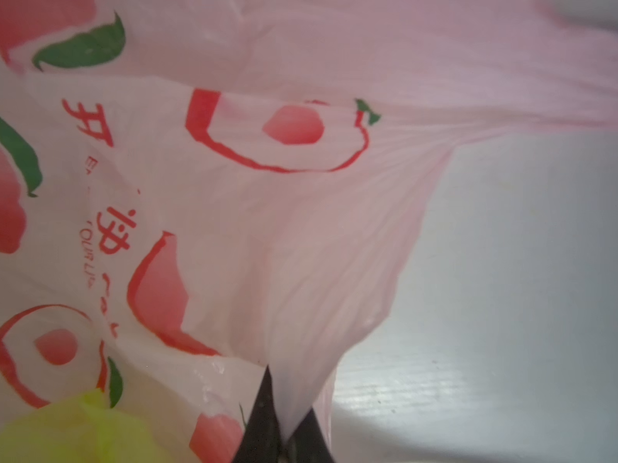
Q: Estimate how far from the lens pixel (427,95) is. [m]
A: I'd say 0.137 metres.
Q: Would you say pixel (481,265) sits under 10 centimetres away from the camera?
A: nope
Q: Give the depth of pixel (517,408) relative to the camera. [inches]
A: Depth: 6.2 inches.
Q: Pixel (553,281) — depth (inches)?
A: I'd say 5.9 inches.
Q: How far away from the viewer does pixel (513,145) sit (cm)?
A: Looks like 13.9 centimetres.
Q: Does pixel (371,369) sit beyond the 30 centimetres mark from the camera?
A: nope
